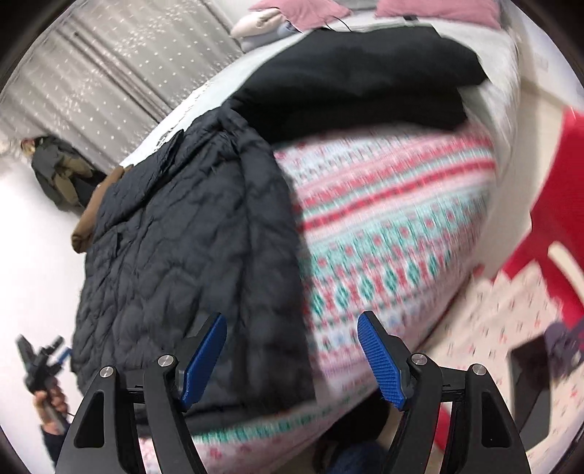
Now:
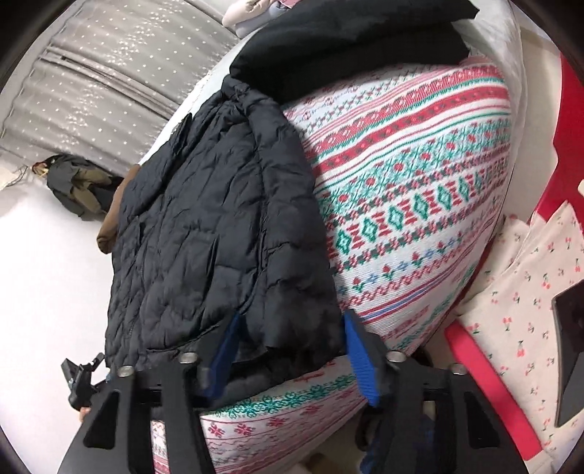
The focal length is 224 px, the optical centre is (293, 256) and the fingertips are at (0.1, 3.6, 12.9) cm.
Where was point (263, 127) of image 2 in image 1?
[255, 174]
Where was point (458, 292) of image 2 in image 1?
[416, 345]
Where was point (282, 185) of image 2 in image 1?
[269, 245]
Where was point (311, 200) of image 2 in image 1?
[293, 267]
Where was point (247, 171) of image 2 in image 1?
[235, 220]
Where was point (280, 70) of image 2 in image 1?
[280, 109]
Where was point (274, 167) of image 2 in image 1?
[262, 224]
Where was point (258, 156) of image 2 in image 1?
[247, 205]
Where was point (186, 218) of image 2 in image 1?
[171, 252]
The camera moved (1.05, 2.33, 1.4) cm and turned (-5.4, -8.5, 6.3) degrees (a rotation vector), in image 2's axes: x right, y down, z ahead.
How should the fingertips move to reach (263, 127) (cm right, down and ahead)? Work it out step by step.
Match in image 1: (255, 174)
Lens distortion: too large to triangulate
Depth ~ 17.6 cm
Right of the camera ~ -2.7 cm
Down from the camera ~ -11.6 cm
From the fingertips = (right, down, depth) - fingertips = (-2.7, -11.6, 17.6) - (0.1, 3.6, 12.9) = (-2.8, -15.2, 4.7) cm
If I closed now, would that point be between the fingertips? no
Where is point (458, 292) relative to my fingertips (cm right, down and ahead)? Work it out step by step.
Match in image 1: (416, 345)
Lens distortion: too large to triangulate
Depth ~ 15.1 cm
Right of the camera ~ 13.9 cm
Down from the camera ~ 3.0 cm
From the fingertips = (right, down, depth) - fingertips = (13.9, 3.0, 15.1) - (0.1, 3.6, 12.9) = (13.8, -0.6, 2.2) cm
If I closed now, would that point be between the fingertips? no
